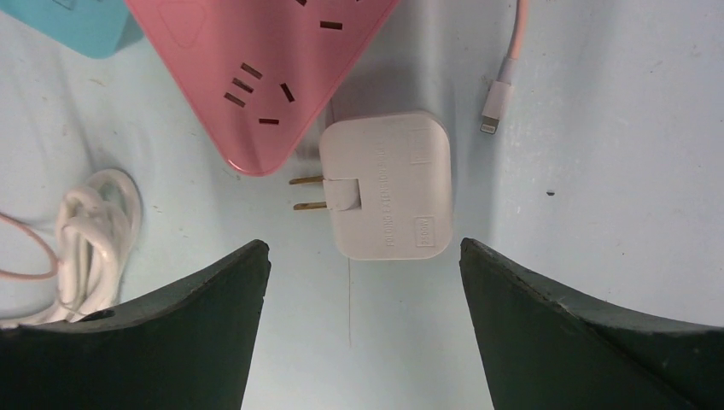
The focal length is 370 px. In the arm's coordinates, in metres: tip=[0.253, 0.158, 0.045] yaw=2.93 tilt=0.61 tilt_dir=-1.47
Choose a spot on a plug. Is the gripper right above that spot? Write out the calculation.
Plug: pixel (388, 184)
Spot straight below the gripper: (372, 232)
Offset right in the image ≈ 0.007 m
Offset up in the image ≈ 0.023 m
Image right, in the arm's axes = (cos(yaw), sin(yaw)) = (cos(2.93), sin(2.93)) = (-0.978, 0.210)
Image up, in the arm's axes = (-sin(yaw), cos(yaw)) = (-0.210, -0.978)
Move = offset right × image right + offset up × image up = 0.007 × (-0.978, 0.210) + 0.023 × (-0.210, -0.978) = (-0.012, -0.021) m
New position = tip + move = (0.253, 0.158) + (-0.012, -0.021) = (0.241, 0.137) m
Length of the move = √((-0.012)² + (-0.021)²) = 0.024 m
Lined up (within 0.02 m)? 0.024 ≥ 0.02, so no
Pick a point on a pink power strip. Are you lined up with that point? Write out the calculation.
Pink power strip: pixel (256, 68)
Spot straight below the gripper: (372, 232)
Offset right in the image ≈ -0.036 m
Offset up in the image ≈ 0.068 m
Image right, in the arm's axes = (cos(yaw), sin(yaw)) = (cos(2.93), sin(2.93)) = (-0.978, 0.210)
Image up, in the arm's axes = (-sin(yaw), cos(yaw)) = (-0.210, -0.978)
Move = offset right × image right + offset up × image up = -0.036 × (-0.978, 0.210) + 0.068 × (-0.210, -0.978) = (0.021, -0.074) m
New position = tip + move = (0.253, 0.158) + (0.021, -0.074) = (0.274, 0.084) m
Length of the move = √(0.021² + (-0.074)²) = 0.077 m
Lined up (within 0.02 m)? 0.077 ≥ 0.02, so no
